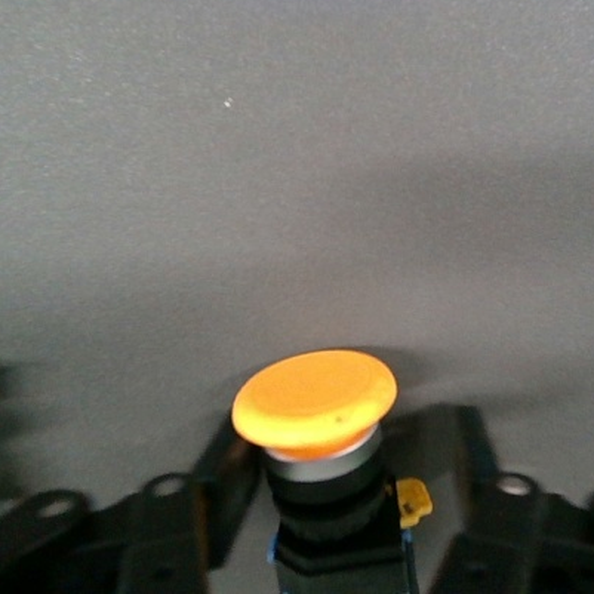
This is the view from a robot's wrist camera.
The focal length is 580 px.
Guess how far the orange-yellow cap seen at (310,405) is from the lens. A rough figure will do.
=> 0.14 m.
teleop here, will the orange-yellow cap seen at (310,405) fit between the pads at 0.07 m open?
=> Yes.
